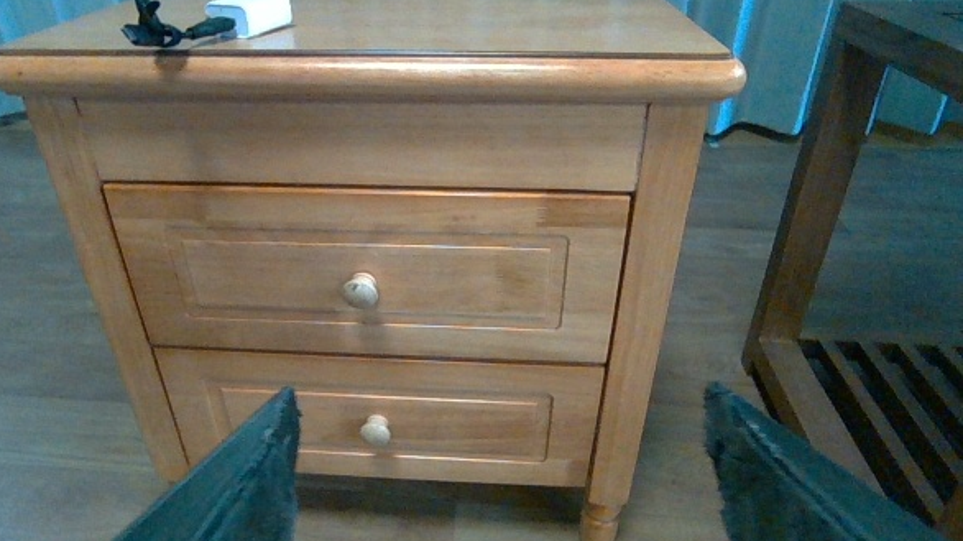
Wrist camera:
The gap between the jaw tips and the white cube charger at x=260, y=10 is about 41.0 cm.
